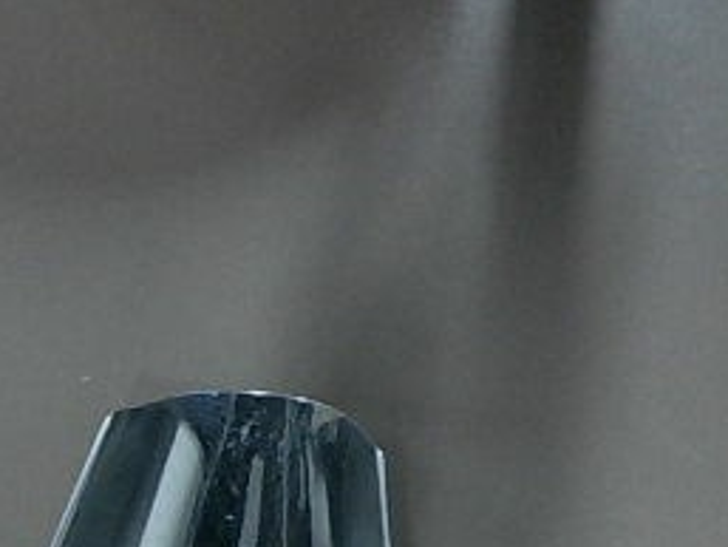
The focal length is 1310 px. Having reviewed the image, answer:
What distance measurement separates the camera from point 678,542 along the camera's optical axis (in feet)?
1.085

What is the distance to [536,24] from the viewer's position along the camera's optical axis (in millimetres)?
359

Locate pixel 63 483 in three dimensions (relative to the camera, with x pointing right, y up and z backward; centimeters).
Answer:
(-7.8, -5.5, -34.9)

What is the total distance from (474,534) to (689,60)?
14.0 centimetres

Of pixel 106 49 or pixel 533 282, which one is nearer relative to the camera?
pixel 533 282

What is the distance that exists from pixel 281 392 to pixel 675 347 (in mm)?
105

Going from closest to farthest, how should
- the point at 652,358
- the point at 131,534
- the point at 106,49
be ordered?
the point at 131,534 → the point at 652,358 → the point at 106,49

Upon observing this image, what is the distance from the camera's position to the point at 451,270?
0.349 meters

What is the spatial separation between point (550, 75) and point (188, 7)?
9.9cm

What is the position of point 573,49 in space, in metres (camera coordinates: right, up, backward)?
(0.057, 0.060, -0.357)

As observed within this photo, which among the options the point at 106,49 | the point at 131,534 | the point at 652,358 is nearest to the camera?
the point at 131,534

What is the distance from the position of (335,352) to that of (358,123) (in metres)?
0.062

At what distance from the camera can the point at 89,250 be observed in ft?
1.180

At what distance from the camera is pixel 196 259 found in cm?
35.6

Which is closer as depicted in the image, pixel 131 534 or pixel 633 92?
pixel 131 534

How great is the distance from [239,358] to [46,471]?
0.058m

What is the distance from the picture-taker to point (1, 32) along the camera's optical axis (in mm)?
373

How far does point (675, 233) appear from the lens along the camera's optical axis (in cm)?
34.5

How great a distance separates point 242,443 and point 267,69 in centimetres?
10.2

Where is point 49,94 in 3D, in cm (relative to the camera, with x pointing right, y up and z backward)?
(-8.3, 4.7, -36.8)

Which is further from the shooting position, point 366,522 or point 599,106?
point 599,106

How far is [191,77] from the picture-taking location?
36.6 centimetres

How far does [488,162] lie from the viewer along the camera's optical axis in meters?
0.354
